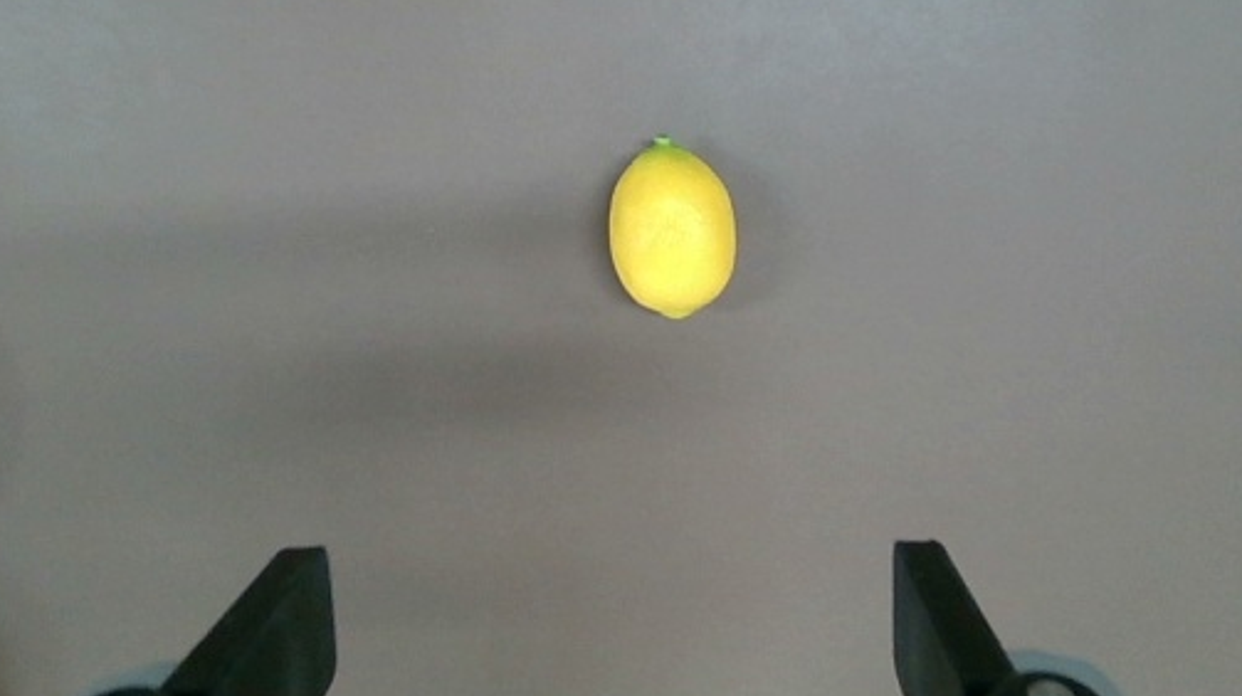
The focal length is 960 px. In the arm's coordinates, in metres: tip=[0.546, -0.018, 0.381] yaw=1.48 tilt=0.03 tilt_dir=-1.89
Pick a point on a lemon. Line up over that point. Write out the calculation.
Lemon: pixel (675, 223)
Going straight down, the gripper lands at: (669, 256)
Error right in the image ≈ 0.003 m
Error up in the image ≈ 0.017 m
Image right, in the arm's axes = (cos(yaw), sin(yaw)) = (cos(1.48), sin(1.48)) = (0.091, 0.996)
Image up, in the arm's axes = (-sin(yaw), cos(yaw)) = (-0.996, 0.091)
Move = error right * image right + error up * image up = 0.003 * (0.091, 0.996) + 0.017 * (-0.996, 0.091) = (-0.017, 0.005) m
New position = tip + move = (0.546, -0.018) + (-0.017, 0.005) = (0.529, -0.013) m
Distance to move = sqrt((-0.017)^2 + 0.005^2) = 0.018 m
Lined up before moving (within 0.02 m)? 0.018 < 0.02, so yes
